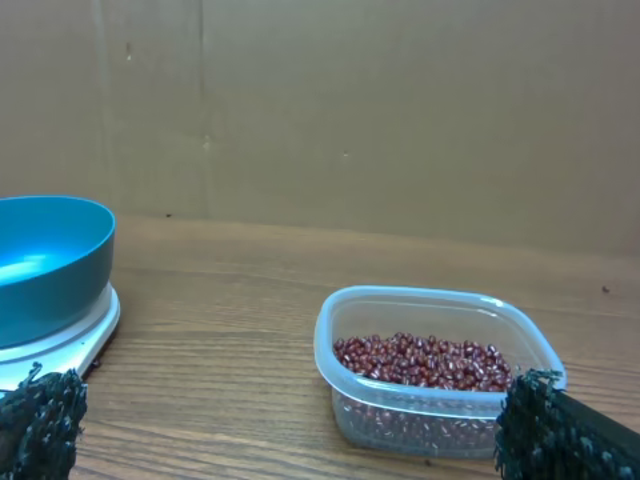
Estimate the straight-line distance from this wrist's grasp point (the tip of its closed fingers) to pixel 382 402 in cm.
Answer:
17.4

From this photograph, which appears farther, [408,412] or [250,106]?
[250,106]

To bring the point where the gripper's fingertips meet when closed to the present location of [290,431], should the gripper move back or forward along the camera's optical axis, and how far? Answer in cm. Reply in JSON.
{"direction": "forward", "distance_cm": 21.2}

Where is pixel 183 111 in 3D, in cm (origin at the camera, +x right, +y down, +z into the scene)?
(-18.3, -17.3, 57.1)

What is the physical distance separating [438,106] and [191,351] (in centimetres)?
41.6

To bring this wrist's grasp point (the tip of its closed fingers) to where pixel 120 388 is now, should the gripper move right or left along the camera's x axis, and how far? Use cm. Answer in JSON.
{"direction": "left", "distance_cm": 15.0}

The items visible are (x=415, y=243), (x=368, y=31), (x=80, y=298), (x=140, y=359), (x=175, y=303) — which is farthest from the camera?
(x=415, y=243)

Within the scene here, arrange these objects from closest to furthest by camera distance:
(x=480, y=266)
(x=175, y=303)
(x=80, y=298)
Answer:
1. (x=80, y=298)
2. (x=175, y=303)
3. (x=480, y=266)

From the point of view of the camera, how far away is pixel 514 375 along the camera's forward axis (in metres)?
0.326

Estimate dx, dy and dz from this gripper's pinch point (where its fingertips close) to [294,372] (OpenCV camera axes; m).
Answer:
(-0.017, 0.076, 0.265)

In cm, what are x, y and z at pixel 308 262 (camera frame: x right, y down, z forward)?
(-1.4, 2.7, 53.7)

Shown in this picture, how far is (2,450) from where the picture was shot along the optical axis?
0.068 metres

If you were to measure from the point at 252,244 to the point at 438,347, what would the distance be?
296 millimetres

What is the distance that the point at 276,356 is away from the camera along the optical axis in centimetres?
37.7

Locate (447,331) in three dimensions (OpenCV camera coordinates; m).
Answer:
(0.103, 0.074, 0.358)

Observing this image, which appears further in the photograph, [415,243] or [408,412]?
[415,243]

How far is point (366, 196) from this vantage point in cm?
61.1

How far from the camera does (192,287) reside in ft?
1.531

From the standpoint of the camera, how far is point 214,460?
281 millimetres

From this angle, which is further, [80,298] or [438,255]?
[438,255]

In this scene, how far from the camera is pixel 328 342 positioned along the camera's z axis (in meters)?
0.286

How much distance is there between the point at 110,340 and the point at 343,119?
381 millimetres

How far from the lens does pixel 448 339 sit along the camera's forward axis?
0.360 m

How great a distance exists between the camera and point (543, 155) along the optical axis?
1.890 ft

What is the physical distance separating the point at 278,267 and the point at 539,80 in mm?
391

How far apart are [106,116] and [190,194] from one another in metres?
0.153

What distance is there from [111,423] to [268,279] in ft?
0.755
